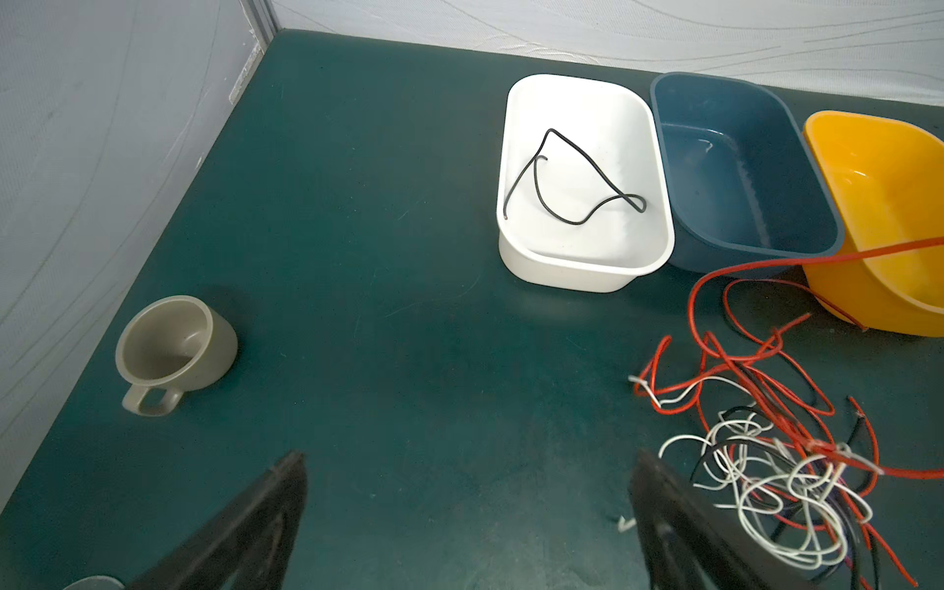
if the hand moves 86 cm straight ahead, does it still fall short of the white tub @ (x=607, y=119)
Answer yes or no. No.
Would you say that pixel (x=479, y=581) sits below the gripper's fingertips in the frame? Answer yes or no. Yes.
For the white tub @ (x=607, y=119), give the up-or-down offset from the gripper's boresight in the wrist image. Up by 7.3 cm.
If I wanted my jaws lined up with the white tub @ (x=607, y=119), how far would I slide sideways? Right by 18.2 cm.
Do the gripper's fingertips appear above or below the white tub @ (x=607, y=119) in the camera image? Below.
